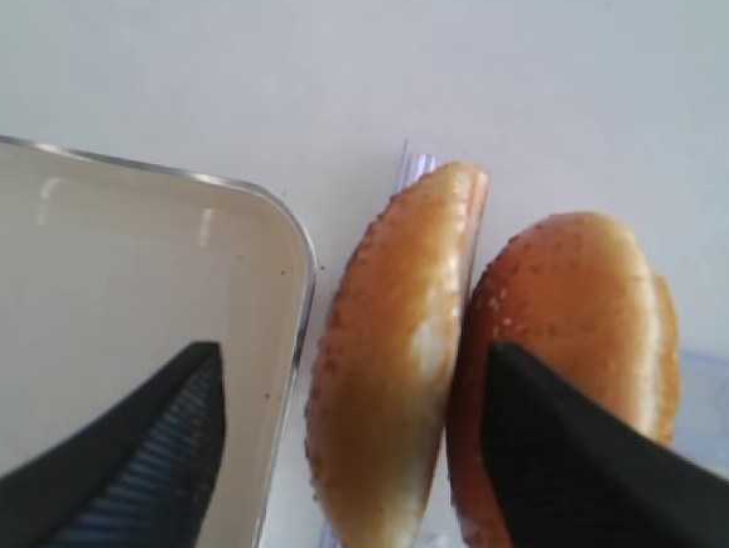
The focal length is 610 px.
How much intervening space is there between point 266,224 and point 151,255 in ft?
0.140

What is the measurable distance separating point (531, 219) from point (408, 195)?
0.079 meters

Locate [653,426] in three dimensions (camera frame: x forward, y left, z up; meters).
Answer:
(0.111, -0.051, -0.027)

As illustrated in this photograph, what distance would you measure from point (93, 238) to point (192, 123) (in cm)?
5.4

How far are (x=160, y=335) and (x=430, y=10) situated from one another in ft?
0.476

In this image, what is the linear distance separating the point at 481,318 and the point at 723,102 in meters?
0.124

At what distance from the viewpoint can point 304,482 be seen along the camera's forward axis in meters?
0.215

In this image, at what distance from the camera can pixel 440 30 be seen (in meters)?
0.205

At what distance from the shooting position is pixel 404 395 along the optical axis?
0.383 ft

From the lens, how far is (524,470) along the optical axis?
0.101 m

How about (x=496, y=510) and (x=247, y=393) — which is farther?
(x=247, y=393)

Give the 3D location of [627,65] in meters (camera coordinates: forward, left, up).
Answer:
(0.200, -0.085, 0.067)

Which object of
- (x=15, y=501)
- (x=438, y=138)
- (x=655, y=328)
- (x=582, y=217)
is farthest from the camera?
(x=438, y=138)

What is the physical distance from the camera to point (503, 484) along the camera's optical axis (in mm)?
111

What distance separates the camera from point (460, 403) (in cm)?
13.7

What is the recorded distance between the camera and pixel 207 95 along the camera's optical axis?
21.3 cm

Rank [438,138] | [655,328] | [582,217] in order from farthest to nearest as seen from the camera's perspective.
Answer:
[438,138], [582,217], [655,328]

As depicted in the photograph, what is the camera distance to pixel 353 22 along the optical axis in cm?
20.8

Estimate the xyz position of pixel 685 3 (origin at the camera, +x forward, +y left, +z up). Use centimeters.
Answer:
(19.7, -10.2, 8.6)

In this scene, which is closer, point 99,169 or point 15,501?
point 15,501

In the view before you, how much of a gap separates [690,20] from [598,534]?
0.183m

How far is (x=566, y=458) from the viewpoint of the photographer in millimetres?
84

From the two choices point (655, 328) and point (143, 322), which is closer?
point (655, 328)
